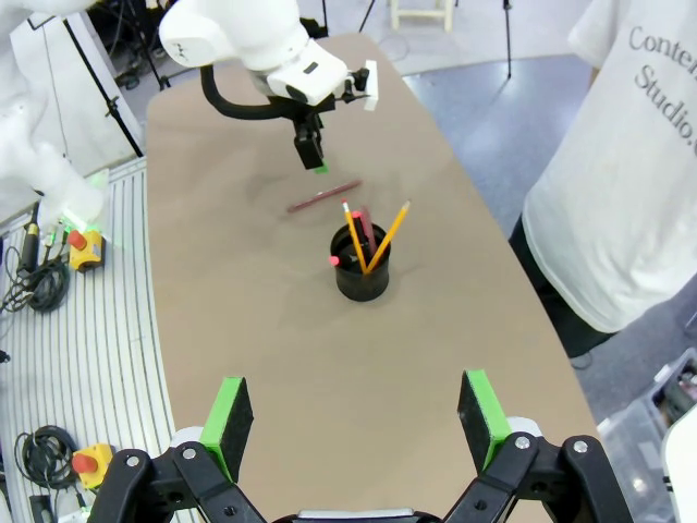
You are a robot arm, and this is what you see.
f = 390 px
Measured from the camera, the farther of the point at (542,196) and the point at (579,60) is the point at (579,60).
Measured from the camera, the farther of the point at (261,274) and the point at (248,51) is the point at (261,274).
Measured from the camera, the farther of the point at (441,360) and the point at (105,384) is the point at (105,384).
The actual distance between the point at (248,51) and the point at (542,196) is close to 551mm.
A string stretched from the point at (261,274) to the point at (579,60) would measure 2947mm.
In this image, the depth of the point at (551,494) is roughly 86mm.
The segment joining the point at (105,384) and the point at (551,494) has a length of 859mm.
